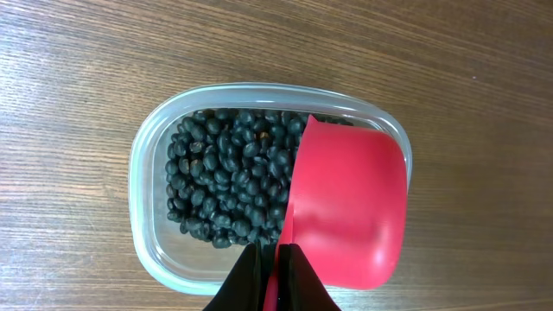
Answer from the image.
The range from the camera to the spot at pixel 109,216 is 0.207 m.
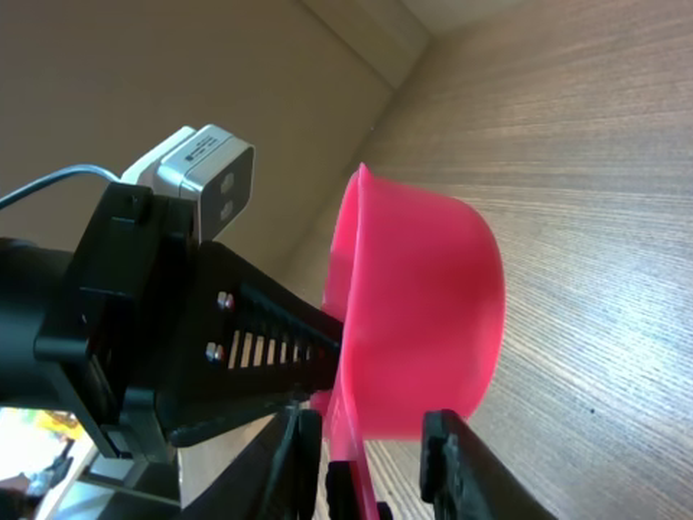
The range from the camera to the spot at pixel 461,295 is 0.130 m.
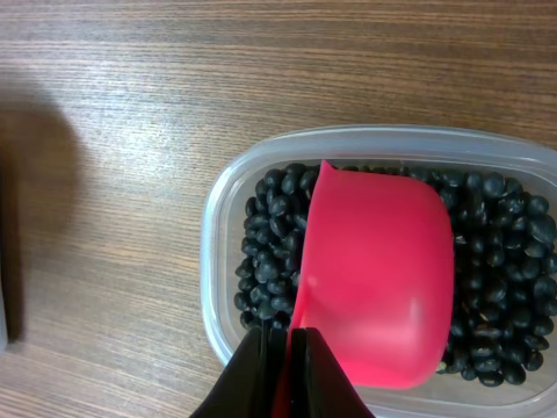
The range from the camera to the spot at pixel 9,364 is 0.313 m.
